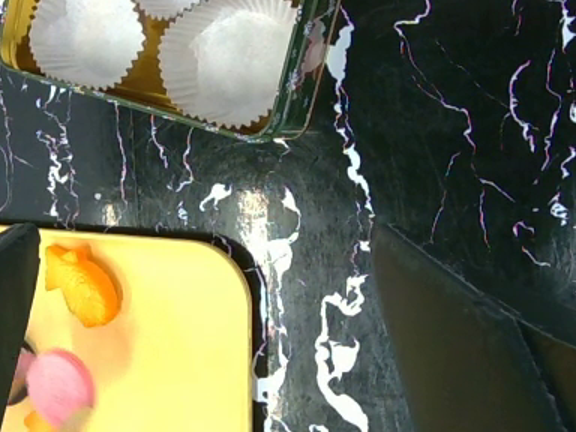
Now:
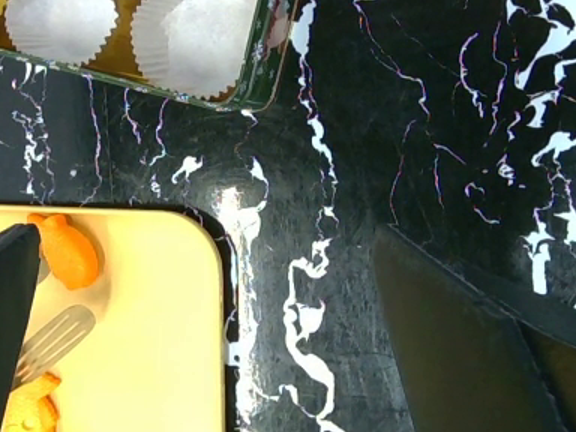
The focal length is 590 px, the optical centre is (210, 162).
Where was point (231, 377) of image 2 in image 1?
[259, 414]
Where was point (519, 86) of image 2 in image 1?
[575, 119]
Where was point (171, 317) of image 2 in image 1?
[198, 349]
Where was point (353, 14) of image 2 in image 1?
[393, 38]
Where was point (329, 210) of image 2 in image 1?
[365, 245]
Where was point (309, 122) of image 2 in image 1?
[345, 151]
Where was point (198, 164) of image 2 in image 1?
[227, 191]
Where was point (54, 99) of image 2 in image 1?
[79, 121]
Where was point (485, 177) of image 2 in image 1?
[535, 216]
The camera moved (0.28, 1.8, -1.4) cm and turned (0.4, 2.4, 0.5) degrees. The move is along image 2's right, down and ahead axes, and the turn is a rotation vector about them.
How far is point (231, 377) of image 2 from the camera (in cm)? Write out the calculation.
Match in image 1: (259, 414)
Lens distortion: small
Corrected for the turn = (259, 414) rotated by (-0.4, -2.4, -0.5) degrees = (237, 418)
Disparity in y = 418 - 377 = 41 px
Pixels from centre = 418 - 162 = 256 px
Depth = (focal length * move down - pixels from centre * move ahead) / disparity = (590 * 1.8 - 256 * (-1.4)) / 41 = (1062 - (-358.4)) / 41 = 1420.4 / 41 = 34.6 cm
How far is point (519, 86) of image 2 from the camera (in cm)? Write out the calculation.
Match in image 1: (575, 119)
Lens distortion: small
Corrected for the turn = (575, 119) rotated by (-0.4, -2.4, -0.5) degrees = (541, 121)
Disparity in y = 121 - 86 = 35 px
Pixels from centre = 121 - 162 = -41 px
Depth = (focal length * move down - pixels from centre * move ahead) / disparity = (590 * 1.8 - (-41) * (-1.4)) / 35 = (1062 - 57.4) / 35 = 1004.6 / 35 = 28.7 cm
